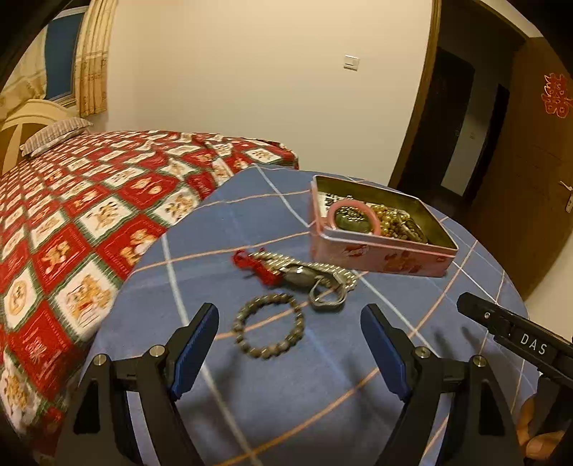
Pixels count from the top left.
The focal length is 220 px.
camera to the point at (348, 250) distance pls
Report lengths in m. No need to be exact. Answer in a sentence. Looking through the camera, the point at (348, 250) is about 0.2 m away.
In the actual world, the point at (391, 395) is how far from the point at (285, 101) in m? No need to be exact. Answer in a sentence. The distance of the point at (391, 395) from the point at (285, 101) is about 1.5 m.
Which sits further from the lens, the point at (391, 395) or the point at (285, 101)? Answer in a sentence. Of the point at (285, 101) and the point at (391, 395), the one sitting further away is the point at (285, 101).
What depth would a depth sensor at the camera report for the point at (362, 162) in m? No need to be exact. Answer in a sentence. From the lens, the point at (362, 162) is about 1.3 m away.
how much farther is the point at (157, 103) compared to the point at (293, 243)
Report lengths in m. No need to be exact. Answer in a sentence. The range offset of the point at (157, 103) beyond the point at (293, 243) is 1.1 m.
Estimate the camera's range to the point at (388, 169). Report lengths in m. No need to be exact. Answer in a sentence. In this image, the depth of the point at (388, 169) is roughly 1.3 m.
